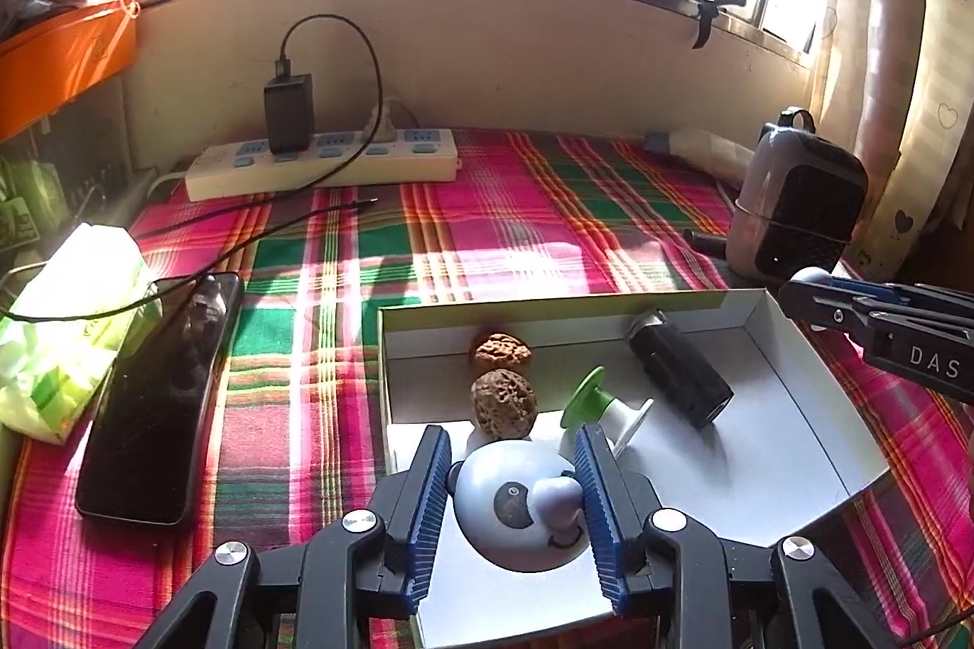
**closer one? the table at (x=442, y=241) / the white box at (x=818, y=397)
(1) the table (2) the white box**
2

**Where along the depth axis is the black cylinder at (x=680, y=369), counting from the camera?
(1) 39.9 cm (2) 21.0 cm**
2

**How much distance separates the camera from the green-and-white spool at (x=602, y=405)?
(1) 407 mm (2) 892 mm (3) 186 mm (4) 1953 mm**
3

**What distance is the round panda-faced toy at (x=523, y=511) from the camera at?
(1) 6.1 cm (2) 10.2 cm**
2

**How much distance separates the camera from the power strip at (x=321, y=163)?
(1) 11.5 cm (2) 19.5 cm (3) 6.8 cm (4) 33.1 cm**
4

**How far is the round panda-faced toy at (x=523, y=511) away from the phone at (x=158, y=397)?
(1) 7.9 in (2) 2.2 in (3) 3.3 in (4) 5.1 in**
1

